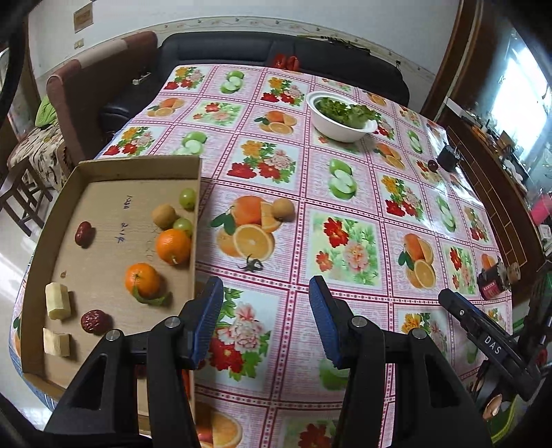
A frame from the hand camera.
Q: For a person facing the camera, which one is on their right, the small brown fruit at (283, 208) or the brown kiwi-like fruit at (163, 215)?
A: the brown kiwi-like fruit
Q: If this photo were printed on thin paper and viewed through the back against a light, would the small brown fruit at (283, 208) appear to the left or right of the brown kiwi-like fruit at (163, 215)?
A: left
